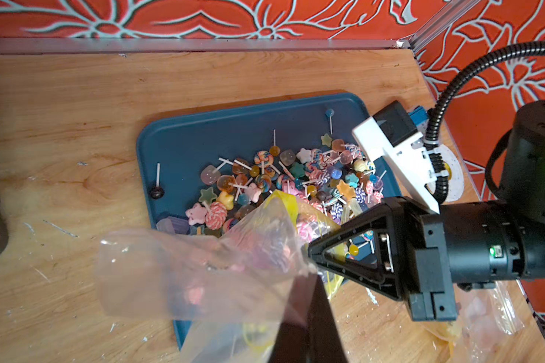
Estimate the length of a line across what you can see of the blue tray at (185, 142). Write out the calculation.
Real span ~ 38.5 cm
Edges: (141, 177), (367, 112)
Span in the image = sqrt((367 - 141)**2 + (177 - 112)**2) = 235 px
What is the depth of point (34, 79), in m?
0.28
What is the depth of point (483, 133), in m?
0.62
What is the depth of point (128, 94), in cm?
31.8
